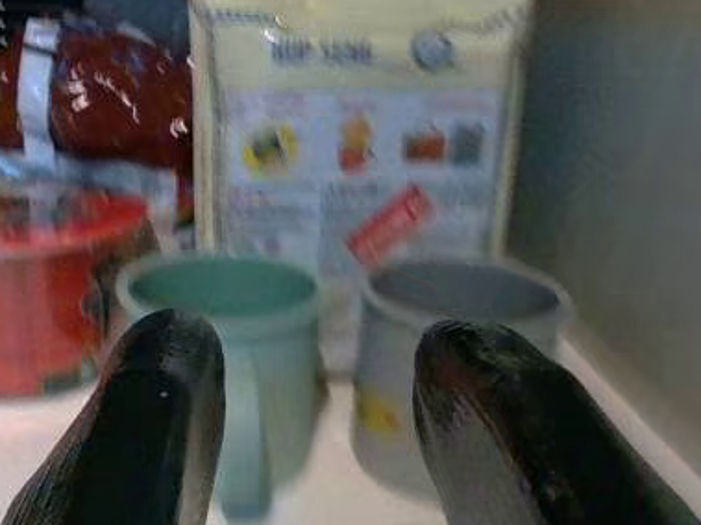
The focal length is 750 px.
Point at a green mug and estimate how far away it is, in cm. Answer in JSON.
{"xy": [261, 431], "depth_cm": 26.8}
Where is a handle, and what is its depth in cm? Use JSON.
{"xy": [245, 474], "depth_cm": 27.2}
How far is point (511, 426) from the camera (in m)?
0.073
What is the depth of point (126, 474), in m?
0.065
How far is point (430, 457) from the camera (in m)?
0.101
